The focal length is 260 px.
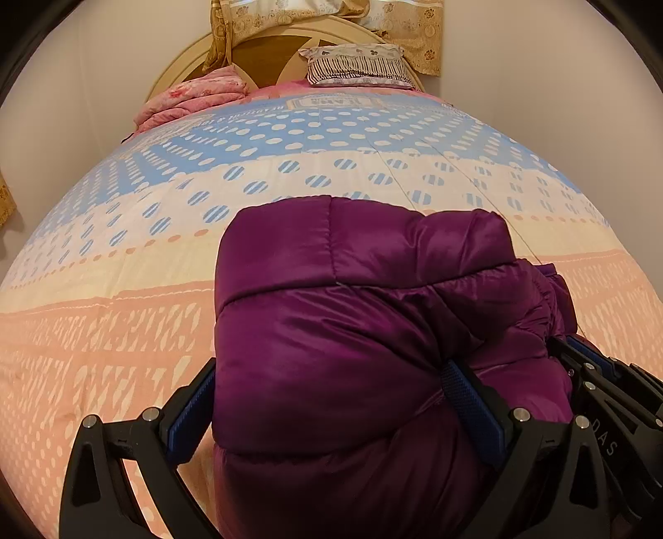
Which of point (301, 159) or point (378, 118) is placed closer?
point (301, 159)

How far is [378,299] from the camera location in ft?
0.283

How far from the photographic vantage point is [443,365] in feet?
0.313

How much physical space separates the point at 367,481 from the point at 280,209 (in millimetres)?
111

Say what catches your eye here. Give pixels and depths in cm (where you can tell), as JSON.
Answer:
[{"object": "folded pink blanket", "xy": [194, 97], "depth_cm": 81.1}, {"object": "wooden headboard", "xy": [265, 57]}, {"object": "purple puffer jacket", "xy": [360, 299], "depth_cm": 8.5}, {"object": "striped pillow", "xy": [356, 66], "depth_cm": 96.7}]

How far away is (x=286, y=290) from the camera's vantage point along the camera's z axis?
0.086m

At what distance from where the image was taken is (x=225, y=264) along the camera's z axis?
0.329 ft

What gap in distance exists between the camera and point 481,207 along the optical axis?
253mm

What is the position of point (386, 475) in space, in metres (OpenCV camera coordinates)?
(0.018, 0.065, 0.068)

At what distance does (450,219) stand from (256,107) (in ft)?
2.823

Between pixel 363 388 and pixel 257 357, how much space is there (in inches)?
1.41

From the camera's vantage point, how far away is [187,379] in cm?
12.8

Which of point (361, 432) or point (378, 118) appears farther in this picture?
point (378, 118)

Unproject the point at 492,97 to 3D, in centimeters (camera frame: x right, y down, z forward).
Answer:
(114.4, -135.7, 119.1)

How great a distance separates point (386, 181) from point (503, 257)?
222 millimetres

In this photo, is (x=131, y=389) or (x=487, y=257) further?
(x=131, y=389)

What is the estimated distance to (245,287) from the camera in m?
0.090

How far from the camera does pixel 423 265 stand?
88mm
